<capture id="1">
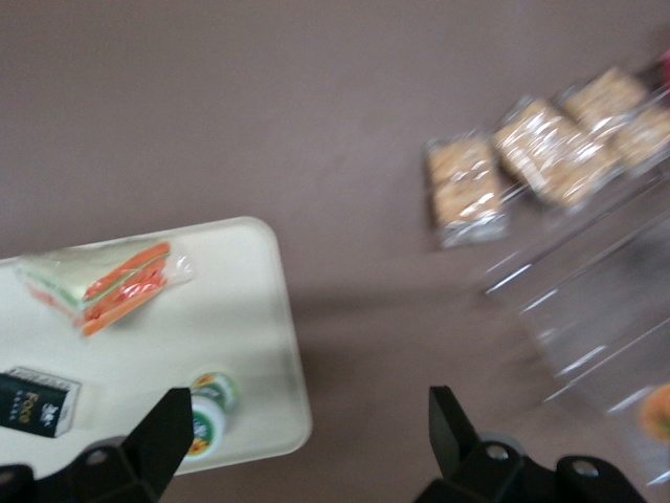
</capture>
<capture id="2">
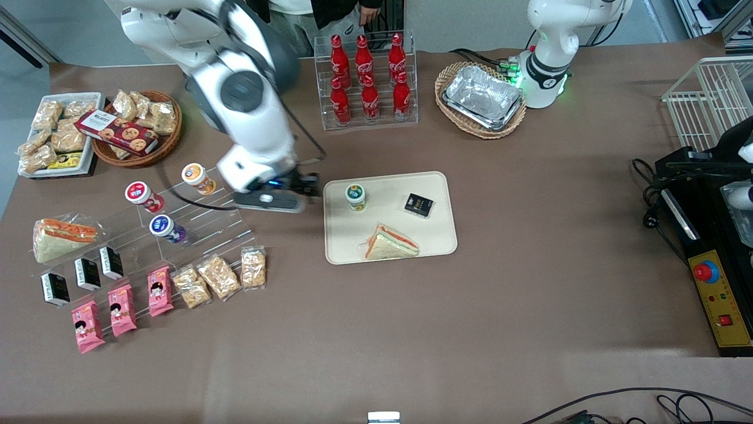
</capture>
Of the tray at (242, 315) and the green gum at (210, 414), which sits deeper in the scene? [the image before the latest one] The tray.
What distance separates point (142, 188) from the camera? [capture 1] 42.7 cm.
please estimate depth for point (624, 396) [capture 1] 47.0 cm.
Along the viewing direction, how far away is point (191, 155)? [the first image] 42.7 cm.
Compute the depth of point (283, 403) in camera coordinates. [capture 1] 45.0 cm.
